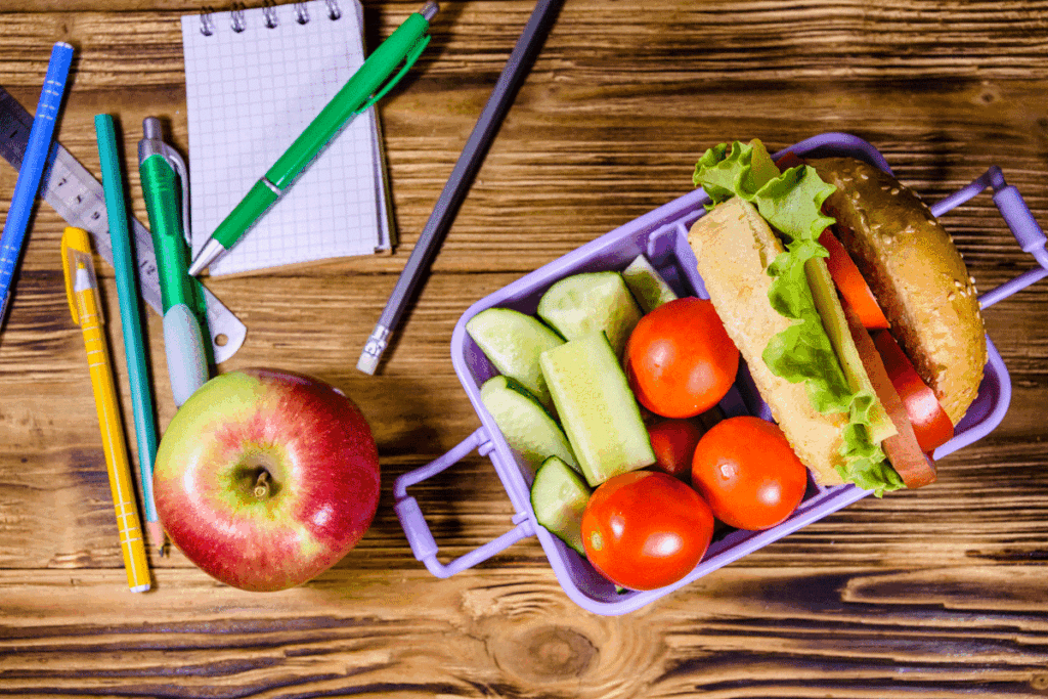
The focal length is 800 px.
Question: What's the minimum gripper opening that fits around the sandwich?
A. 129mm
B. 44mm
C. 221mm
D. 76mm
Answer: D. 76mm

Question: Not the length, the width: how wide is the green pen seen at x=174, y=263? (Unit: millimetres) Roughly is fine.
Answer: 12mm

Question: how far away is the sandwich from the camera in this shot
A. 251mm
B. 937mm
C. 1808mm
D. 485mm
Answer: A. 251mm

